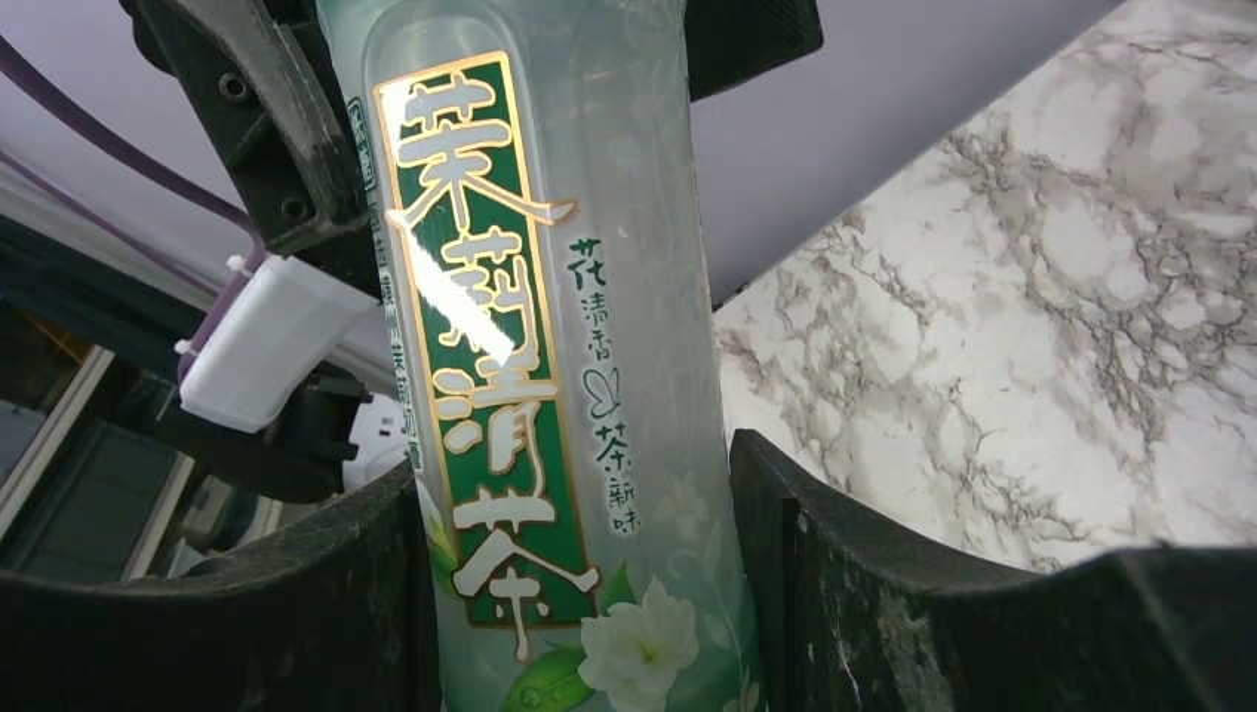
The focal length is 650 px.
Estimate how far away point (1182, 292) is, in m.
0.43
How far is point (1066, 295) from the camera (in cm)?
48.4
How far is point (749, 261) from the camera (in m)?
0.76
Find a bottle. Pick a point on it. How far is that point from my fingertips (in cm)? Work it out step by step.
Where the fingertips would meet: at (603, 439), depth ≈ 14.9 cm
Bottle: at (516, 97), depth ≈ 8.7 cm
Forward = object depth - fingertip depth = 8.7 - 14.9 = -6.2 cm
Right of the fingertips ≈ -0.9 cm
Down from the fingertips ≈ -5.4 cm
Total distance = √(forward² + right² + down²) = √((-6.2)² + (-0.9)² + (-5.4)²) = 8.3 cm
